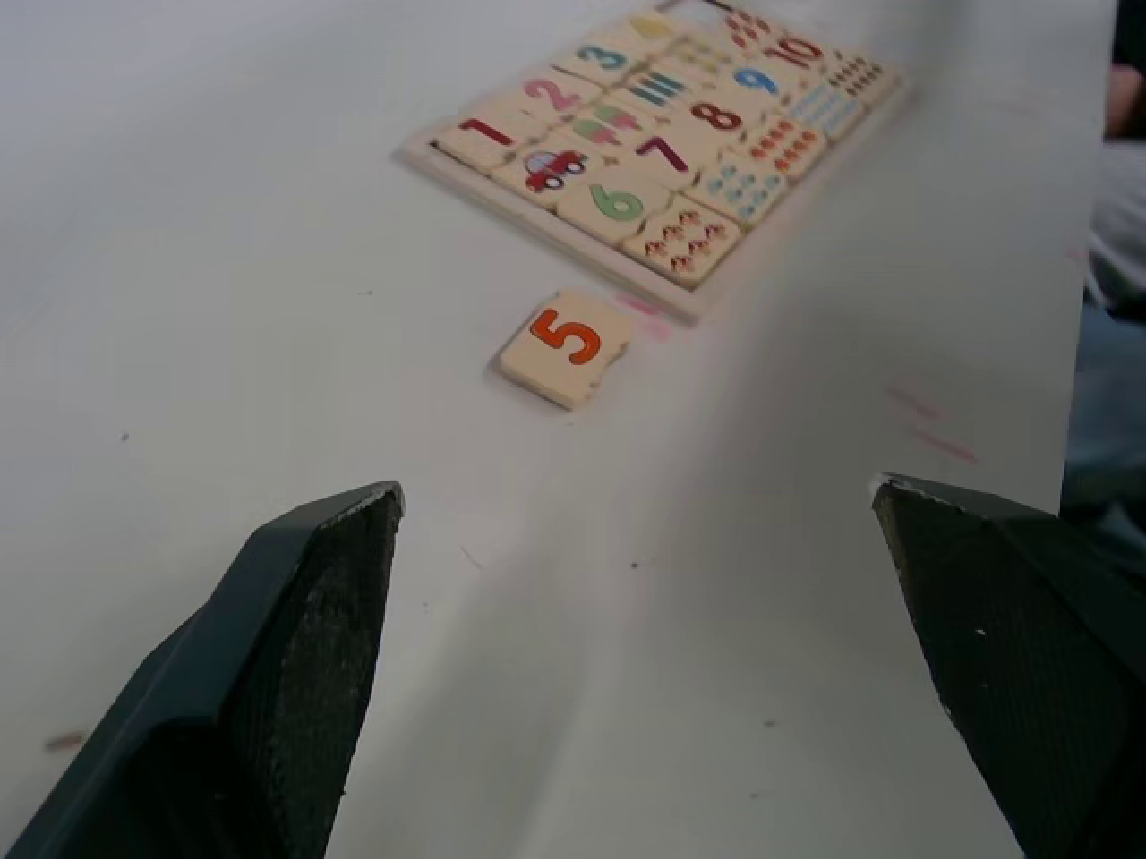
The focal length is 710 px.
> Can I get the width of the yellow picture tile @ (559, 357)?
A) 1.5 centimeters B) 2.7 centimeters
B
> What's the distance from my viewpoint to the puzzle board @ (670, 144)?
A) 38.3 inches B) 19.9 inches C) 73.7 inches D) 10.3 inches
D
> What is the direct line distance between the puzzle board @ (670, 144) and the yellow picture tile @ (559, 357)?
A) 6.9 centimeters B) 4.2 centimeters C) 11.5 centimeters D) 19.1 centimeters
C
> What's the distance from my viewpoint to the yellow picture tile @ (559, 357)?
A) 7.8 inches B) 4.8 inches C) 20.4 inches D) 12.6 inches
A
